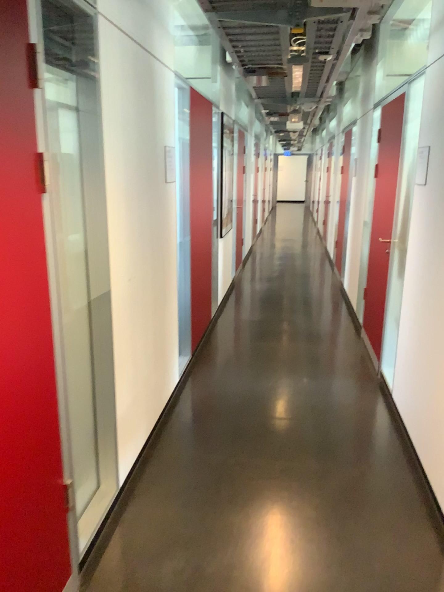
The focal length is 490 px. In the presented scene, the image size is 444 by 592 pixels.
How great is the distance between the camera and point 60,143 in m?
1.82

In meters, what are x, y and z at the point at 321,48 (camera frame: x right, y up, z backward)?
(0.67, 1.60, -3.26)

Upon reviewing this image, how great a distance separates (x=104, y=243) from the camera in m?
2.09

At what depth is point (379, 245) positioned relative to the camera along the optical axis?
3996 millimetres

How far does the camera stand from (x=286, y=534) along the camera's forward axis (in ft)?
7.14

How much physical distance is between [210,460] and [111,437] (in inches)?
26.7

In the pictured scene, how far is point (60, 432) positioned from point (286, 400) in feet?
6.78

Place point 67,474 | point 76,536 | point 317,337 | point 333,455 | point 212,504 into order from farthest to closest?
point 317,337 > point 333,455 > point 212,504 > point 76,536 > point 67,474

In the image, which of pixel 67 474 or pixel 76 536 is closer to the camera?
pixel 67 474

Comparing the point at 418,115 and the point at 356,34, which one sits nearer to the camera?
the point at 356,34

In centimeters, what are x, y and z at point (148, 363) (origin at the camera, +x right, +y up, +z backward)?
(-41, -41, -274)

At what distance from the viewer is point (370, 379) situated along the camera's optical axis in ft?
12.4

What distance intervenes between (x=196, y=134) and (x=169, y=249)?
119 cm

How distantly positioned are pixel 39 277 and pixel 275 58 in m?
2.55

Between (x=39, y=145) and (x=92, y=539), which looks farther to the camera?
(x=92, y=539)

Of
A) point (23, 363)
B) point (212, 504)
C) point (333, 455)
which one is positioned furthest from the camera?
point (333, 455)

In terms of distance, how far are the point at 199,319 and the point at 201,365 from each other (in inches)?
17.9

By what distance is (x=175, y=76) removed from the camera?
3.22 metres

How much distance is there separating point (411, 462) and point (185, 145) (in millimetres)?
2500

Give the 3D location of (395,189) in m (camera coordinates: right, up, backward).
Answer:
(1.29, 0.74, -3.63)

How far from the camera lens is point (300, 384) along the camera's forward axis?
3686 mm

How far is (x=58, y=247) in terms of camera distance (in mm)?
1648

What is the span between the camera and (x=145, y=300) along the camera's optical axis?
2.64 m
